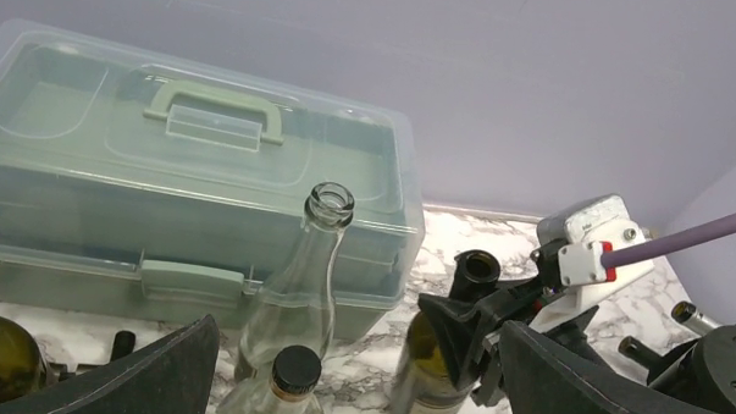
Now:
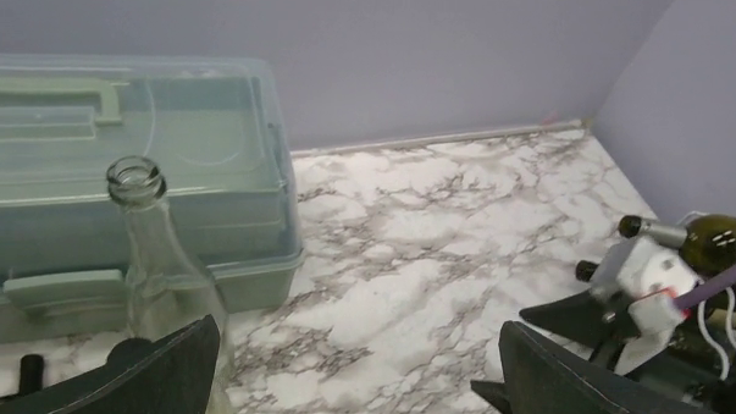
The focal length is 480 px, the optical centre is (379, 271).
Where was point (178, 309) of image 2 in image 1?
[304, 325]
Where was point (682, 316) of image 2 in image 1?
moved
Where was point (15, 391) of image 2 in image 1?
[103, 362]
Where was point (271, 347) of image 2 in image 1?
[341, 378]
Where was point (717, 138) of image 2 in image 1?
out of view
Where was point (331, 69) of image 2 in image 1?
[447, 134]
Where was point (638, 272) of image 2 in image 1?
moved
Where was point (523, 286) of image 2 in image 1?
hidden
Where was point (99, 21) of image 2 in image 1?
[269, 49]
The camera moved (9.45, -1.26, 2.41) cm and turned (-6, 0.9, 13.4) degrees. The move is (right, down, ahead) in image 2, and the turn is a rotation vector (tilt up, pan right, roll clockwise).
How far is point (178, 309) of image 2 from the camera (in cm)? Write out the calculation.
Same point in image 1: (304, 325)
Lens distortion: small
Corrected for the turn = (304, 325) rotated by (6, -0.9, -13.4) degrees = (306, 292)
Disparity in x = 306 - 178 = 128 px
Pixels from centre = 306 - 379 = -73 px
Depth = (focal length * move right - pixels from centre * move ahead) / disparity = (480 * 9.45 - (-73) * 2.41) / 128 = (4536 - (-175.93)) / 128 = 4711.93 / 128 = 36.8 cm
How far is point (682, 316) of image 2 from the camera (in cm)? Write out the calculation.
Same point in image 1: it moved, so can't triangulate
Estimated depth ≈ 25.9 cm
